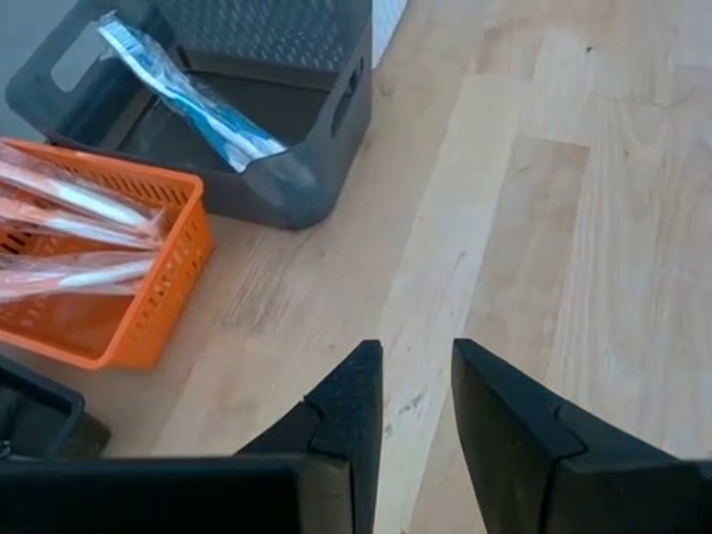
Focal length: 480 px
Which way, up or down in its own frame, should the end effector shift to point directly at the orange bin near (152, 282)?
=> Down.
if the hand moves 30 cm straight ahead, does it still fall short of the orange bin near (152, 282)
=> No.
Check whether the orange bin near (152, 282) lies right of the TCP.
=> No.
